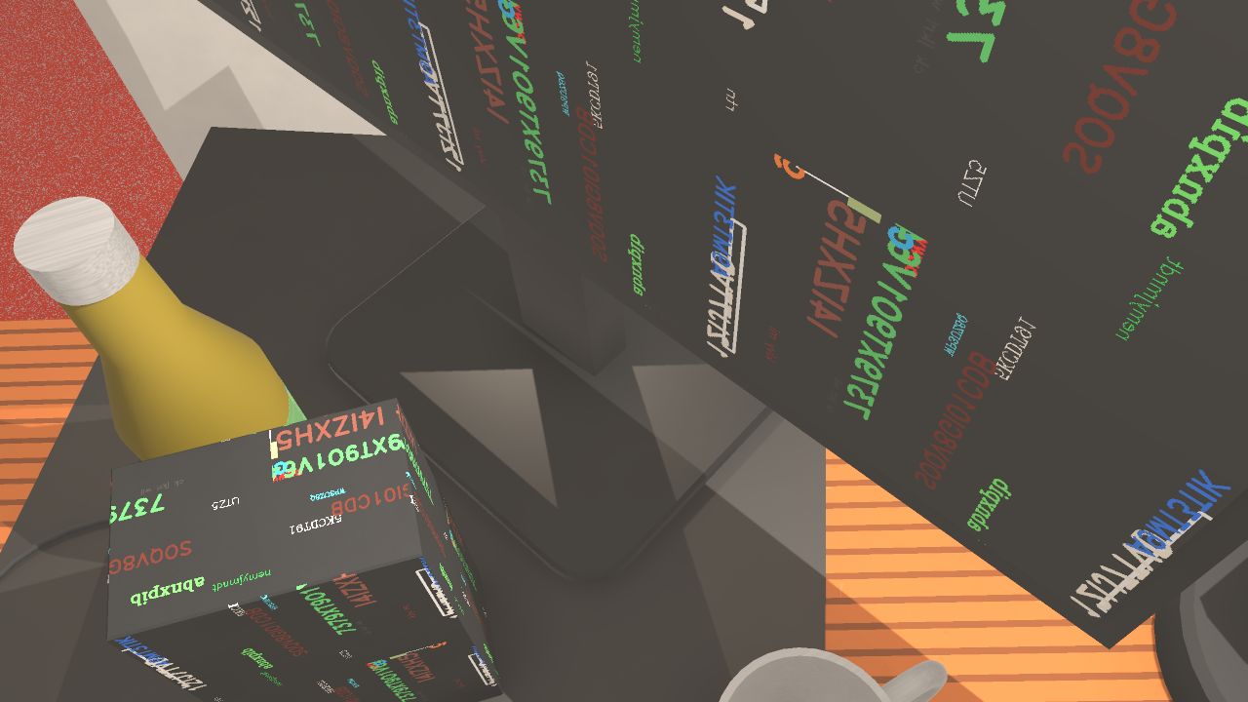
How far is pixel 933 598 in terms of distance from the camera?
1.494 feet

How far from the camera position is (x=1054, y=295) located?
23.5 cm

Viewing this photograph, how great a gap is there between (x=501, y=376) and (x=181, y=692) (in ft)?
0.70

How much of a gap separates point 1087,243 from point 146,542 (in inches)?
11.13

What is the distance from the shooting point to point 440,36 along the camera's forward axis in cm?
36.8

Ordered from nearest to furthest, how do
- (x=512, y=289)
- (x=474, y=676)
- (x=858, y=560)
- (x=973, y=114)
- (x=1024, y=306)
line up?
1. (x=973, y=114)
2. (x=1024, y=306)
3. (x=474, y=676)
4. (x=858, y=560)
5. (x=512, y=289)

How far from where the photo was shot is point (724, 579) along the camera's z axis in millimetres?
464

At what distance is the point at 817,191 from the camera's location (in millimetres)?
272

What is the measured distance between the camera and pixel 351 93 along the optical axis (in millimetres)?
469

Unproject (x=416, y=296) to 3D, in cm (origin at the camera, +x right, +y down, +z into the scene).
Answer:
(-11.9, -3.1, 55.5)

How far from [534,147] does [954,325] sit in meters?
0.18

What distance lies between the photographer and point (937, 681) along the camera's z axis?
0.36 meters

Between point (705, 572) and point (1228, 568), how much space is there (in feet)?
0.75

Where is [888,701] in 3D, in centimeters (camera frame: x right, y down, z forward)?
(9.4, 12.4, 34.3)

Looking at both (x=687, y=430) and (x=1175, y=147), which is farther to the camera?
(x=687, y=430)

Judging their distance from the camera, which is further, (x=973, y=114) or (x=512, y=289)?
(x=512, y=289)

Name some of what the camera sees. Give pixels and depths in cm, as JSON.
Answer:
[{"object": "box", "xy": [299, 568], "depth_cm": 29.8}]

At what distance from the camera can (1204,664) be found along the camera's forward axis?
0.40 metres
